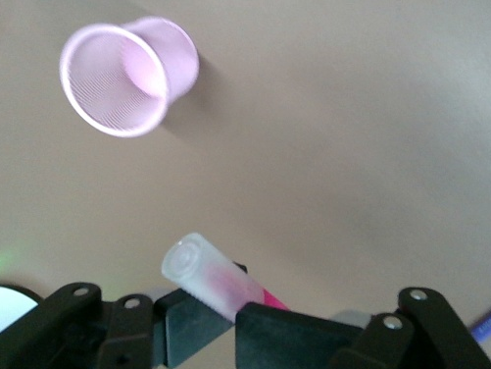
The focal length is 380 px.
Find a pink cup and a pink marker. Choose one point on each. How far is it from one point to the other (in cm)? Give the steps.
Pink cup: pixel (125, 72), depth ~ 39.0 cm
Pink marker: pixel (193, 263), depth ~ 11.2 cm
Gap across the image ~ 16.3 cm
Depth gap = 39.0 - 11.2 = 27.8 cm
Total distance = sqrt(gap across the image**2 + depth gap**2) = sqrt(16.3**2 + 27.8**2) = 32.2 cm
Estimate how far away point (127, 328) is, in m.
0.101
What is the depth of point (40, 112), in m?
0.433
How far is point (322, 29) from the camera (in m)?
0.355
